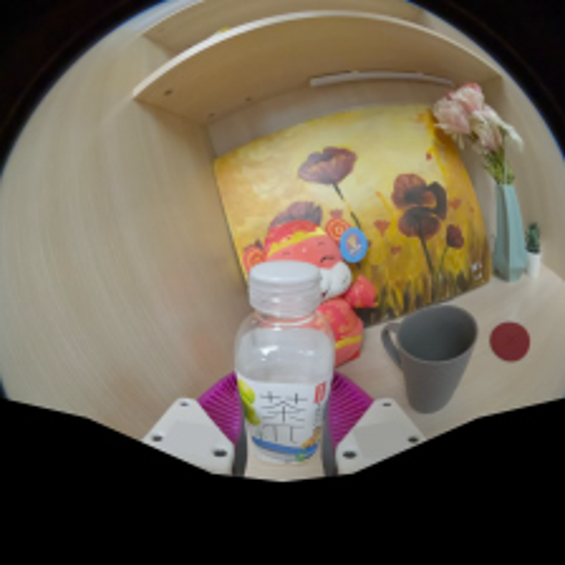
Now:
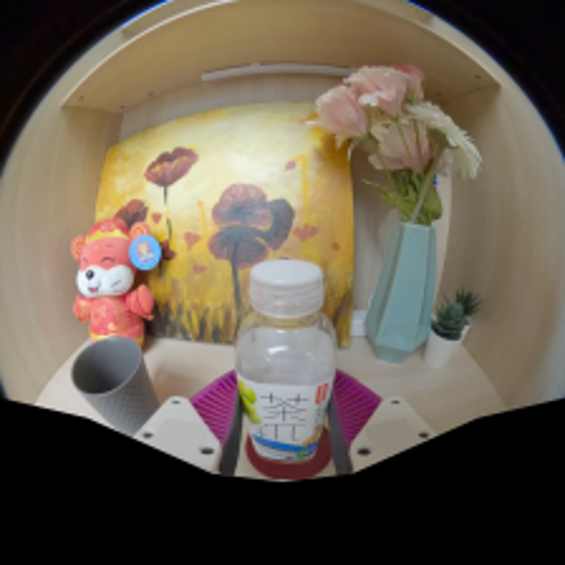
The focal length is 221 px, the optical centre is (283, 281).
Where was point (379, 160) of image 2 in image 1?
[479, 148]
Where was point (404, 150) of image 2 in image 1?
[489, 140]
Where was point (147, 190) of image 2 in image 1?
[312, 190]
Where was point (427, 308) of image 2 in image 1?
[523, 238]
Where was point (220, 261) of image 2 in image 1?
[411, 238]
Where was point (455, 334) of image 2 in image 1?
[538, 249]
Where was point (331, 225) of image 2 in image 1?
[465, 195]
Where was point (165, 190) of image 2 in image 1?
[335, 187]
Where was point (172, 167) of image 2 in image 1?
[332, 166]
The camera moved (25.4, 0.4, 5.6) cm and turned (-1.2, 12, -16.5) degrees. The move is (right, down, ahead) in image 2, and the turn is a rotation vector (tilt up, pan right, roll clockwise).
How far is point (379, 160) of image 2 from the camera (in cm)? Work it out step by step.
In image 1: (479, 148)
Lens distortion: too large to triangulate
Depth ≈ 22.7 cm
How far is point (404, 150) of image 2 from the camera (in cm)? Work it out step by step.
In image 1: (489, 140)
Lens distortion: too large to triangulate
Depth ≈ 19.3 cm
